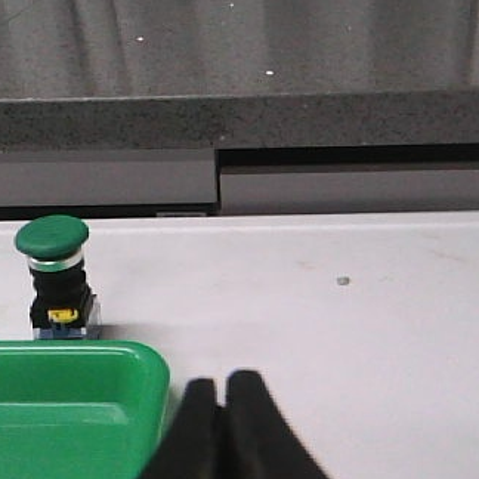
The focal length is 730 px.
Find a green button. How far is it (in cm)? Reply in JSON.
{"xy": [52, 237], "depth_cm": 37.7}
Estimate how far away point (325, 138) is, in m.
0.508
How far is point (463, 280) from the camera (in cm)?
46.3
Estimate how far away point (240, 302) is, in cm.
45.1
